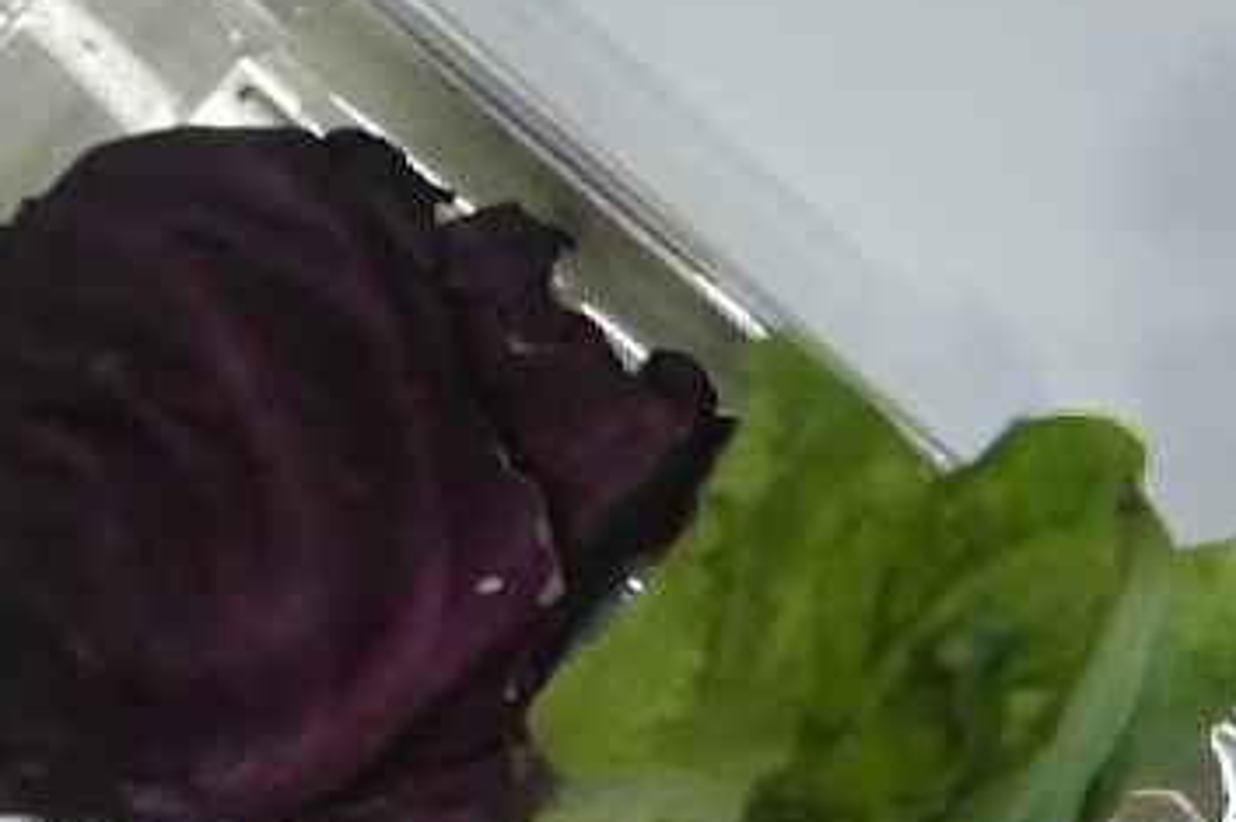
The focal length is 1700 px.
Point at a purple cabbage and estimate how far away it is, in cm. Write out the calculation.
Pixel: (257, 477)
Opposite edges: (50, 819), (419, 179)
Apparent span = √((419 - 50)² + (819 - 179)²) = 739 px
Actual span ≈ 10.2 cm
Depth = focal length · actual span / apparent span = 1700 · 10.2 / 739 = 23.5 cm
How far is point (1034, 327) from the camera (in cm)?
27.8
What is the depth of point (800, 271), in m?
0.273
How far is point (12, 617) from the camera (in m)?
0.223
